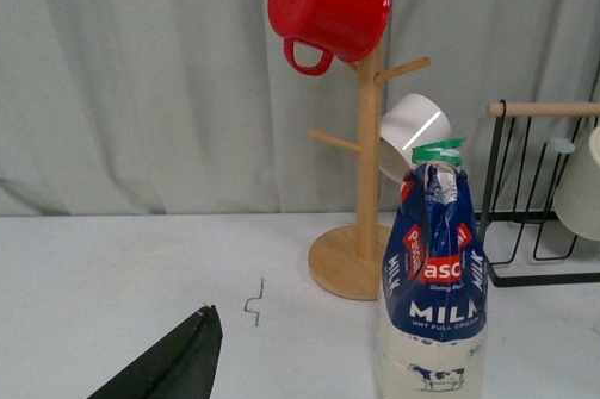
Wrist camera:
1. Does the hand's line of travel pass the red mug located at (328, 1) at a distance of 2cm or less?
No.
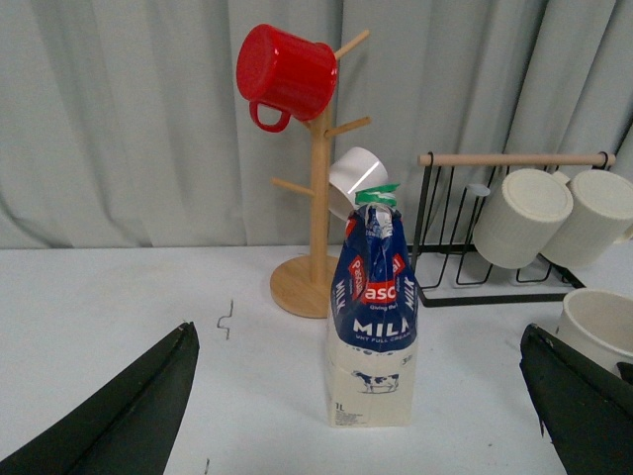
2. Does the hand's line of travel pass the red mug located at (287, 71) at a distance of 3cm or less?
No.
